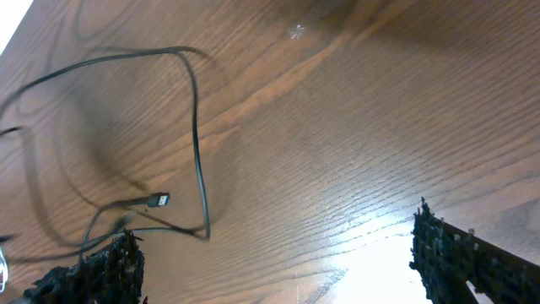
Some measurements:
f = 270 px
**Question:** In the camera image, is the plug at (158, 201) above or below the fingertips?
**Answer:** above

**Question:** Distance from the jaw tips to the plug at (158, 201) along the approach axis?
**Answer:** 22.9 centimetres

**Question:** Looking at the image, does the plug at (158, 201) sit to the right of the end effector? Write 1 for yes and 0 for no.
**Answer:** 0

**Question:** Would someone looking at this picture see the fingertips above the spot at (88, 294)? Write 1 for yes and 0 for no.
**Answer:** 1

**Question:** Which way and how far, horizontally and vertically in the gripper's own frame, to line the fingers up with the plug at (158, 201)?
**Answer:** 14.6 centimetres to the left, then 14.1 centimetres down

